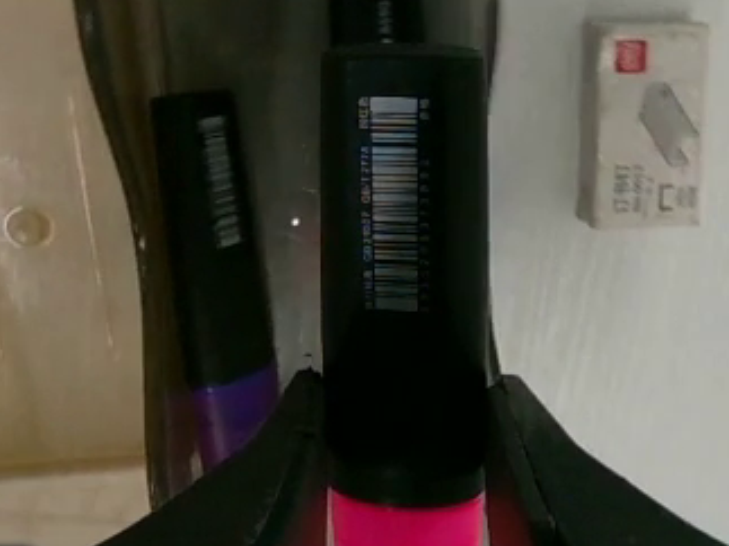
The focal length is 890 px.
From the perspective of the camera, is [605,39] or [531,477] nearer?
[531,477]

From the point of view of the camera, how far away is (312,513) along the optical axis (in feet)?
0.341

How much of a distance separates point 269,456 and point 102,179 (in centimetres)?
15.5

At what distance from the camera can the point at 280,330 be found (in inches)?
10.05

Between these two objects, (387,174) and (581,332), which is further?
(581,332)

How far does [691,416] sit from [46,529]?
190 millimetres

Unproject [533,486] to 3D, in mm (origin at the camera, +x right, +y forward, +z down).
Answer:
(19, 96, 23)

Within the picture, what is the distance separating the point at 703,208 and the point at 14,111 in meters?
0.191

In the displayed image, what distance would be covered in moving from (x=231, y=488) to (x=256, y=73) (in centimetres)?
15.7

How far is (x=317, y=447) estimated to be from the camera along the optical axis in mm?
114

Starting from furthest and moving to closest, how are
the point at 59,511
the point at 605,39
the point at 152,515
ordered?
the point at 59,511 → the point at 605,39 → the point at 152,515

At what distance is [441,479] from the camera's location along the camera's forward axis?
0.445ft

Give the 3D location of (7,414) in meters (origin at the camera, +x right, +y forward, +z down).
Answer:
(-0.101, 0.261, 0.040)

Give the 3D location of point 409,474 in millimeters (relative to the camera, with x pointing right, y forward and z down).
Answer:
(7, 136, 31)

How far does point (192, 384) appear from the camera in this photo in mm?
232

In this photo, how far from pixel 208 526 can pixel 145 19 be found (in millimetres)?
172

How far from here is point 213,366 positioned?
0.754 ft

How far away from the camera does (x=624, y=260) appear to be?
255mm

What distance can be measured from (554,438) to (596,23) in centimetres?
15.3

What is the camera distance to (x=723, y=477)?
27.6cm

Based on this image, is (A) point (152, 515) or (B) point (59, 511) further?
(B) point (59, 511)

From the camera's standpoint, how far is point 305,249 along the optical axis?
0.818 ft

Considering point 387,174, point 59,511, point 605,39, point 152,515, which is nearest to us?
point 152,515
